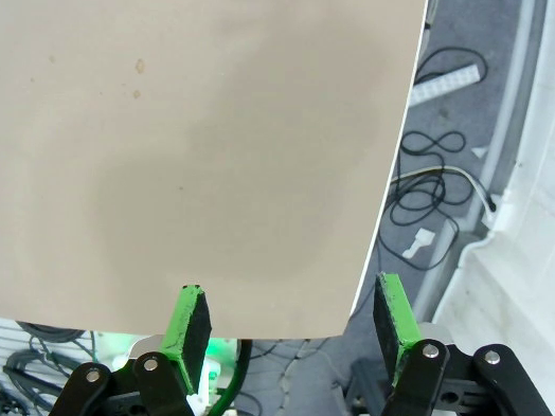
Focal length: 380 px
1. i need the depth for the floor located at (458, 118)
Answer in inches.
Approximately 52.4 inches
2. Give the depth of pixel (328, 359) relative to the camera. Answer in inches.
Approximately 68.6 inches
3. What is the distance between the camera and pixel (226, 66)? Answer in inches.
Approximately 11.1 inches
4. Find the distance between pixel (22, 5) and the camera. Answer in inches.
Approximately 9.1 inches
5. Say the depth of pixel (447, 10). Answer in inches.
Approximately 44.1 inches
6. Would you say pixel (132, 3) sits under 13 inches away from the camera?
Yes
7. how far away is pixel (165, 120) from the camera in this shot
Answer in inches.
Approximately 11.6 inches
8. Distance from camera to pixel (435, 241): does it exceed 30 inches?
Yes
